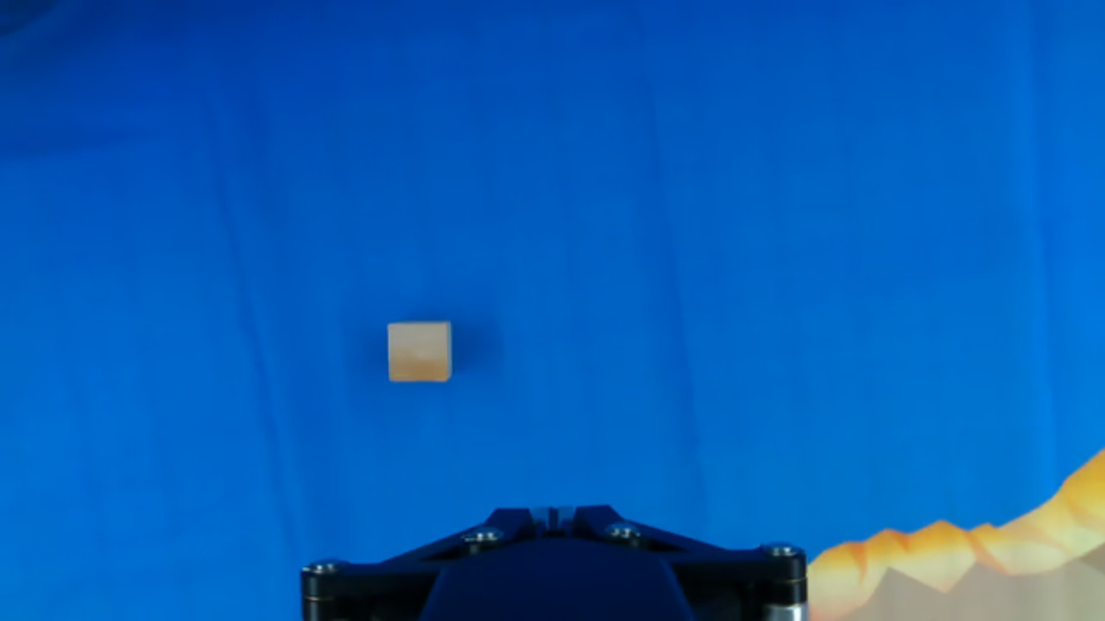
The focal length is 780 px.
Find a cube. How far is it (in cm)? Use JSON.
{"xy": [416, 351], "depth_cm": 41.1}
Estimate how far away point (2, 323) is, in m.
0.43
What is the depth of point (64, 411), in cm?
43.3
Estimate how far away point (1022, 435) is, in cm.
45.9
